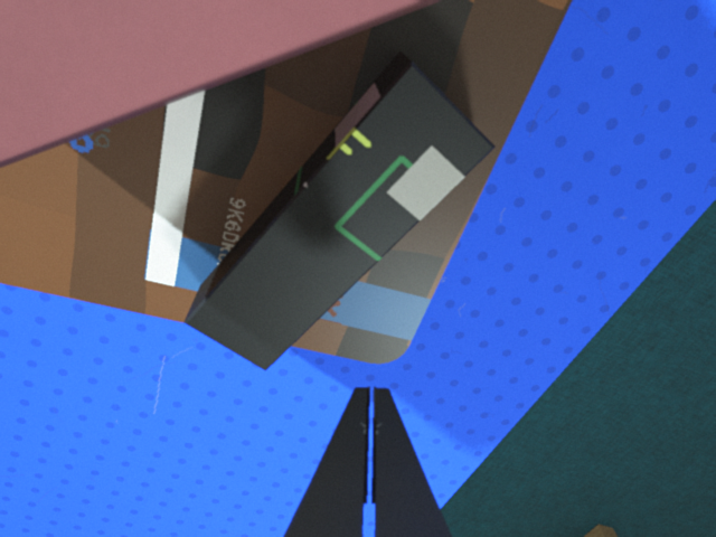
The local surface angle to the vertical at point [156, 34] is 90 degrees.
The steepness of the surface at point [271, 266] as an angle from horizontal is 0 degrees.
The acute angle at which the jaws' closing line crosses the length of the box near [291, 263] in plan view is 48 degrees.
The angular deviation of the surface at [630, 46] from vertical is 90 degrees.
